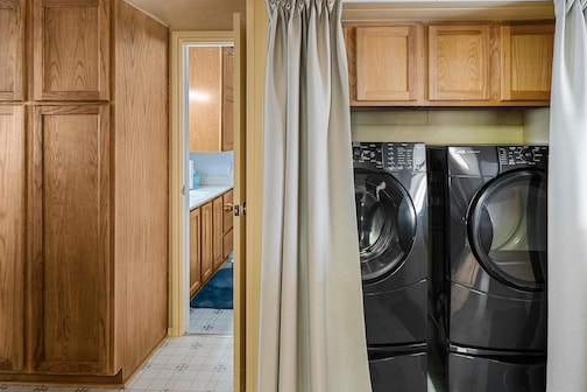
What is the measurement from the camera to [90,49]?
8.27ft

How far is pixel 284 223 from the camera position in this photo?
1899mm

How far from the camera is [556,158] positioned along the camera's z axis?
6.01ft

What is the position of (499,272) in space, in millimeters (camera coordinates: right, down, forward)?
(978, 362, 2075)

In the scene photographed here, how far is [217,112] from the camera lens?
4.68 meters

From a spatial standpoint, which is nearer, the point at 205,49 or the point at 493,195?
the point at 493,195

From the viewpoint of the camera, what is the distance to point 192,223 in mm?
4075

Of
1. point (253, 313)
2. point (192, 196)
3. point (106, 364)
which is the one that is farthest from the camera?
point (192, 196)

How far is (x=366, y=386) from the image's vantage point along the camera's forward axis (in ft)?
6.39

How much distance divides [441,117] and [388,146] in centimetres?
77

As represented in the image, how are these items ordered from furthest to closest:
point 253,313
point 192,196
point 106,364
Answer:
1. point 192,196
2. point 106,364
3. point 253,313

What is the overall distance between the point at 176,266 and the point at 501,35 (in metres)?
2.60

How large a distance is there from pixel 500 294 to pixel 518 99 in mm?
984

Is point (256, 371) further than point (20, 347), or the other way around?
point (20, 347)

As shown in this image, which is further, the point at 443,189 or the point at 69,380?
the point at 69,380

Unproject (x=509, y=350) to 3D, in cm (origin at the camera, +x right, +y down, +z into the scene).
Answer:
(104, 74, 208)

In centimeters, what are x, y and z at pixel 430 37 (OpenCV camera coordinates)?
(69, -79, 225)

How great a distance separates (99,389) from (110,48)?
1.91m

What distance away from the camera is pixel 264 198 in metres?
1.91

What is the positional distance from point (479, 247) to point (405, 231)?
0.36 meters

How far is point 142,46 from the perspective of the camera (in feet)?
9.45

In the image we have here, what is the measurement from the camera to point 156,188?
316 cm

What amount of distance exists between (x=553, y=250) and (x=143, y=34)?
2.60m
